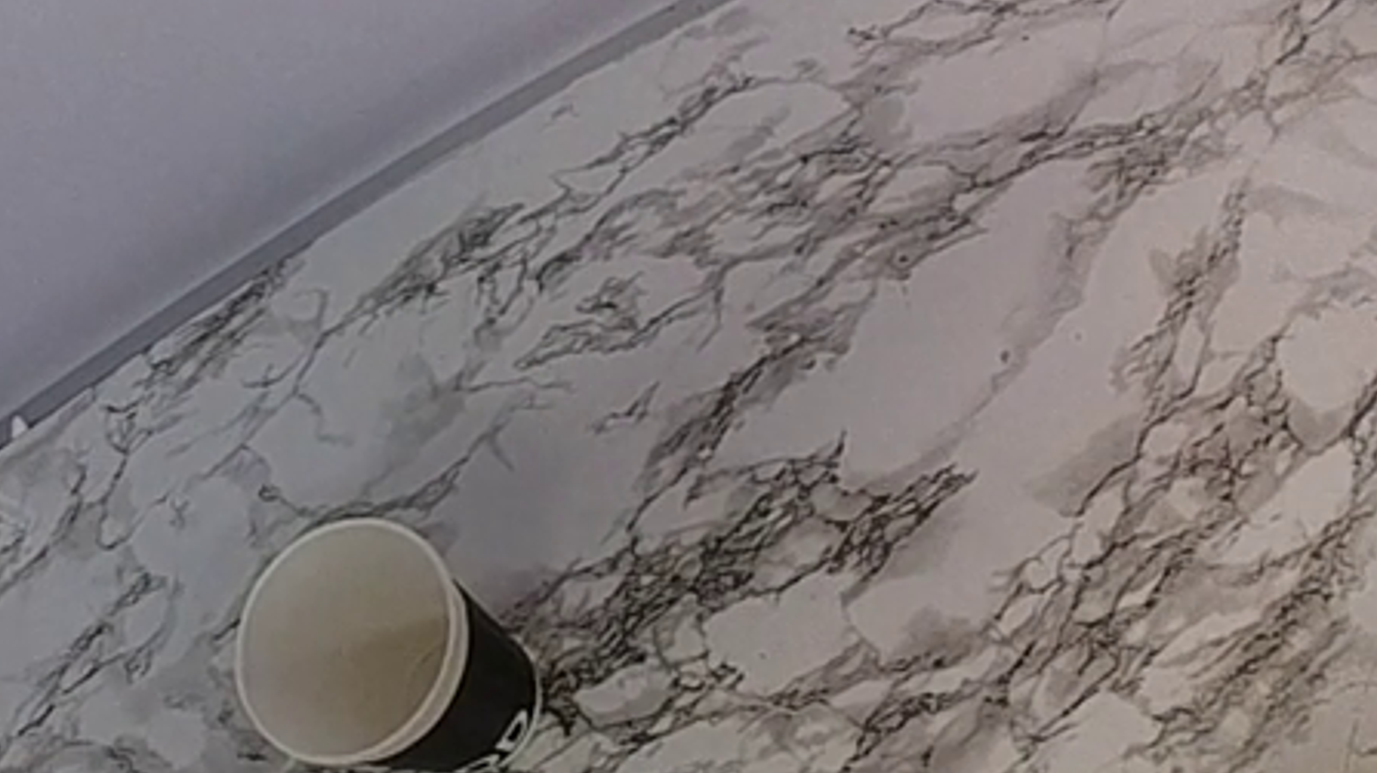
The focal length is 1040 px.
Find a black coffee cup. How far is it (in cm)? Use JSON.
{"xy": [371, 660], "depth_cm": 34.3}
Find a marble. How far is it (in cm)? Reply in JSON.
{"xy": [959, 389], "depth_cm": 41.4}
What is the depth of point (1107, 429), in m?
0.381
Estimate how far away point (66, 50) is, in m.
0.493
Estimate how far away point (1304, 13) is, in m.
0.428
